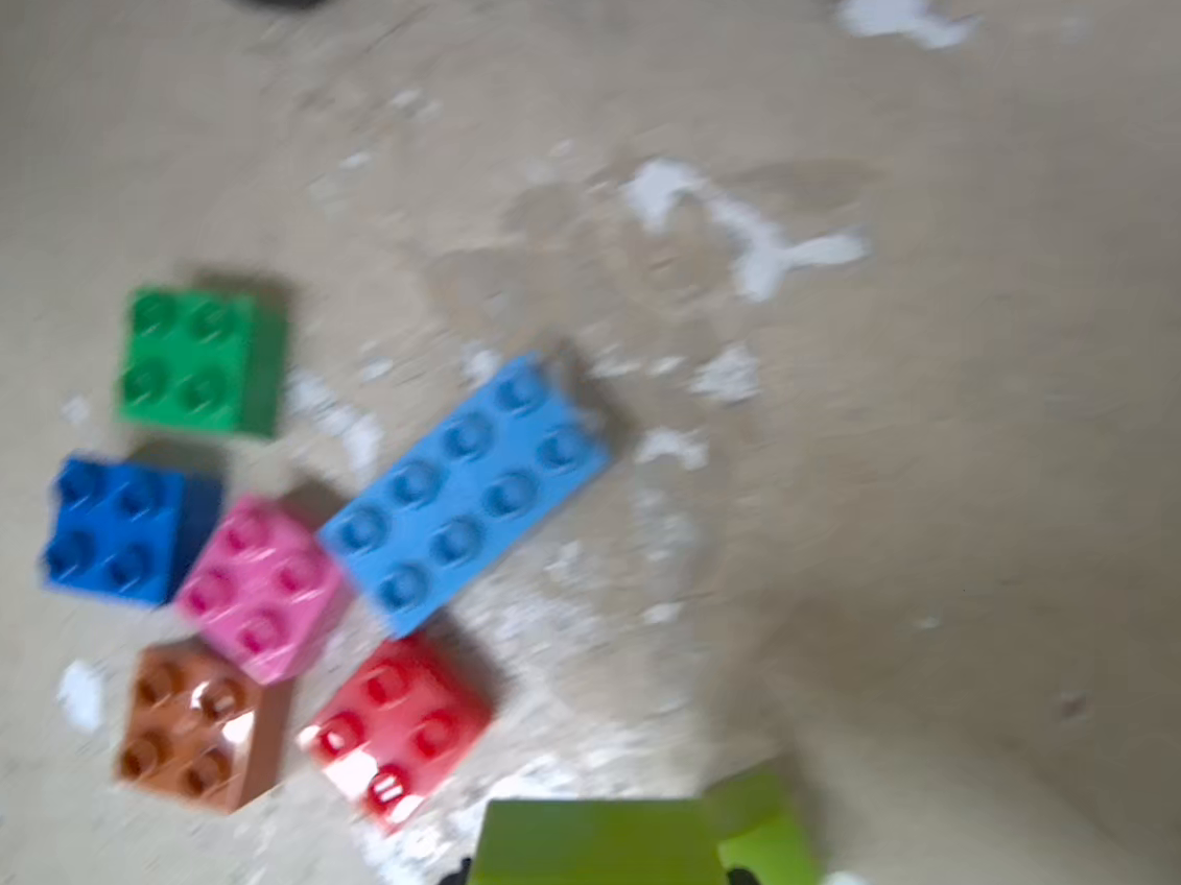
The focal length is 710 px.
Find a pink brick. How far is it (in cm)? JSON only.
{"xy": [261, 588], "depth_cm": 16.8}
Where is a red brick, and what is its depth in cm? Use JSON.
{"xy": [399, 730], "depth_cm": 16.4}
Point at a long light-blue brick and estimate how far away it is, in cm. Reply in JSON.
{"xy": [464, 497], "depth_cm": 16.4}
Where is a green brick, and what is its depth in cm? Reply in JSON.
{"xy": [197, 359], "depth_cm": 17.2}
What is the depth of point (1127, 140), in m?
0.17
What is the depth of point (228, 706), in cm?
16.8
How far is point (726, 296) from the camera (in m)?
0.18
